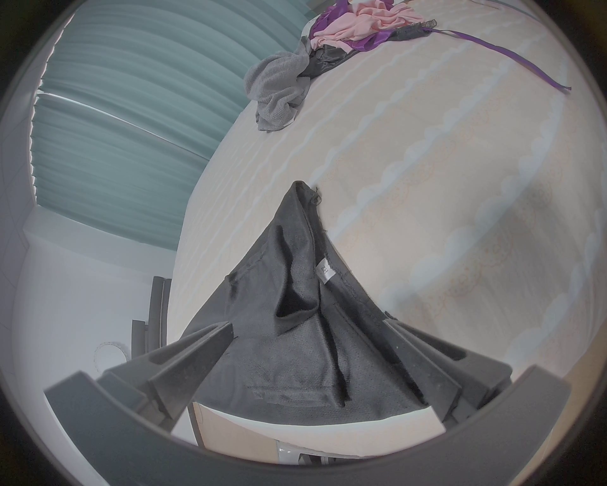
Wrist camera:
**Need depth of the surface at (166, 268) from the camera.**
about 80.0 inches

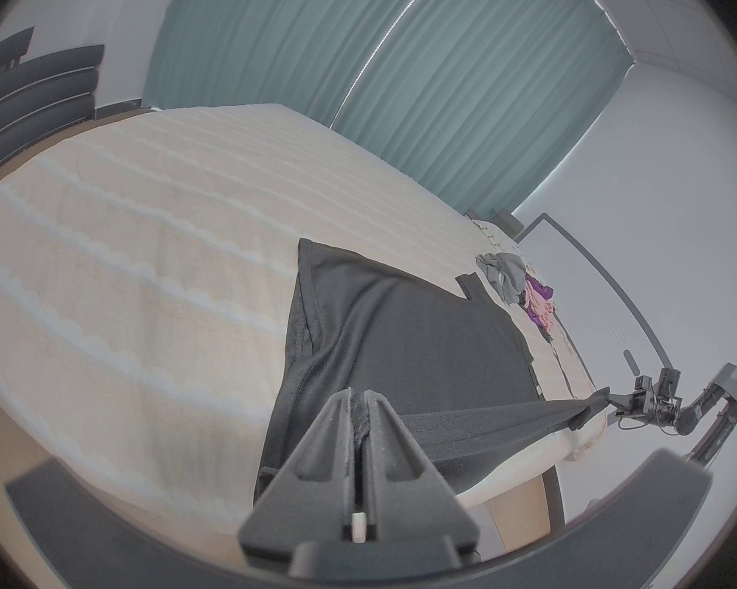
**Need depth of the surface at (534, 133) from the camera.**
about 50.3 inches

